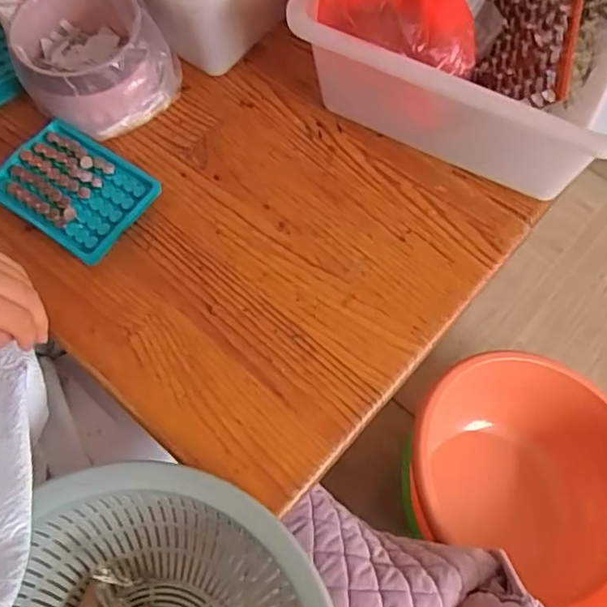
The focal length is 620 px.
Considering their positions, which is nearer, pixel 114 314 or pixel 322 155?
pixel 114 314

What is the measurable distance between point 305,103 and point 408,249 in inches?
7.08

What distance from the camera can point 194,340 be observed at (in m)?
0.504

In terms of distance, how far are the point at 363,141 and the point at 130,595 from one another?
1.440 ft

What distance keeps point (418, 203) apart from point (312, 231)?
0.323ft

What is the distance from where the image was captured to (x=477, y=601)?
0.582 meters

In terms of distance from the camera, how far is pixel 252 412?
18.92 inches

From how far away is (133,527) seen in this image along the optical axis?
0.490 meters

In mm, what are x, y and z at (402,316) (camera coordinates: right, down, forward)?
(81, 11, 511)

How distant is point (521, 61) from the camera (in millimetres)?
511

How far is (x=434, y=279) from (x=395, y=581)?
0.893 feet

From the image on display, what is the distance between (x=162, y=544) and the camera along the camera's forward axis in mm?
503

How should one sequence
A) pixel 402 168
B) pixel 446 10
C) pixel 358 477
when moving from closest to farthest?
pixel 446 10
pixel 402 168
pixel 358 477

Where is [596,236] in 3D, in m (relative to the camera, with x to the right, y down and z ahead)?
(0.541, -0.124, 1.150)

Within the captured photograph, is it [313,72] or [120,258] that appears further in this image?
[313,72]

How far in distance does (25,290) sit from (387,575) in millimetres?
393

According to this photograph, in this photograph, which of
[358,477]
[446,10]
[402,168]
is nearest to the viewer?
[446,10]

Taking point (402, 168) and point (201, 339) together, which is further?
point (402, 168)

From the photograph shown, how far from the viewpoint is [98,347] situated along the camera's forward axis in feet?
1.646

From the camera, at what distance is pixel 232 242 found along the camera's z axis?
54.1 cm

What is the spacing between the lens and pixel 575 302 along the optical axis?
1123 mm

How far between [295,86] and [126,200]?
19.9 cm

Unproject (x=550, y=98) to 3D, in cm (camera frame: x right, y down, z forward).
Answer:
(18.8, -15.6, 47.4)
